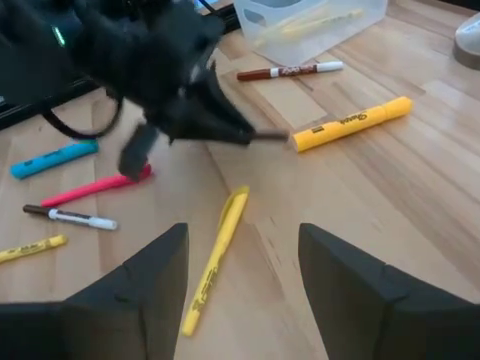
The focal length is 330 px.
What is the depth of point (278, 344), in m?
0.213
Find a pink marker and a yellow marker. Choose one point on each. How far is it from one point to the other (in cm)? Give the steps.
Pink marker: at (114, 181), depth ≈ 36.1 cm
Yellow marker: at (234, 205), depth ≈ 29.0 cm
Gap across the image ≈ 13.1 cm
Depth gap = 36.1 - 29.0 = 7.1 cm
Straight-line distance = sqrt(gap across the image^2 + depth gap^2) = sqrt(13.1^2 + 7.1^2) = 14.9 cm
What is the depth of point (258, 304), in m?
0.235
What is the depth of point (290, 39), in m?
0.423
